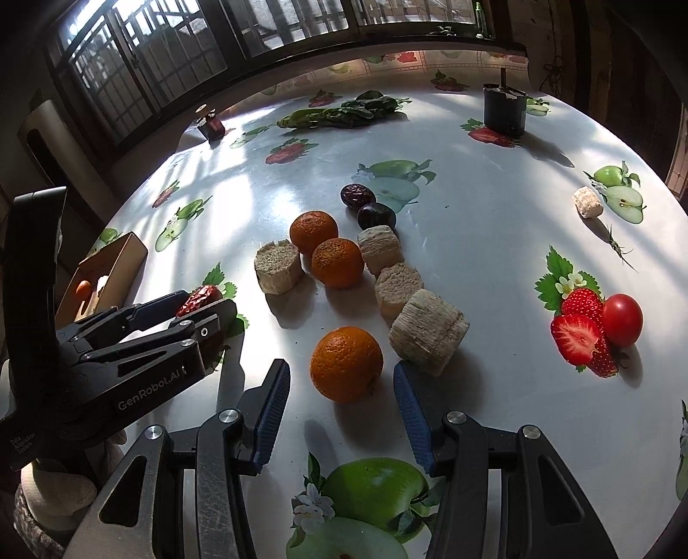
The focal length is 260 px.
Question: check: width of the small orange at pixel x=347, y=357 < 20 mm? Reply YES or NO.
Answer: NO

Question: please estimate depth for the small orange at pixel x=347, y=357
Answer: Roughly 0.107 m

